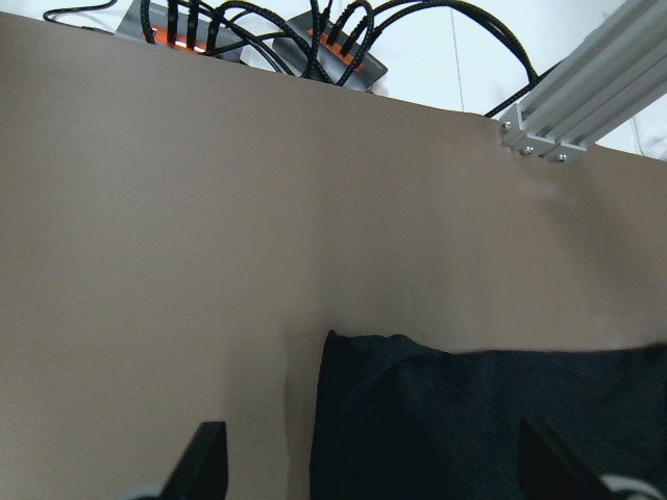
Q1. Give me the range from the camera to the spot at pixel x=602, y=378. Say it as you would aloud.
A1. Thirty-two centimetres

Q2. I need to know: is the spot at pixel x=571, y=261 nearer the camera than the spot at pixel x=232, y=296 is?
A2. No

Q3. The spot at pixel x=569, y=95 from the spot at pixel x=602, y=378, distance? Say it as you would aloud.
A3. Nineteen centimetres

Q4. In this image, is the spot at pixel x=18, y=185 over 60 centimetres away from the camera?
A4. No

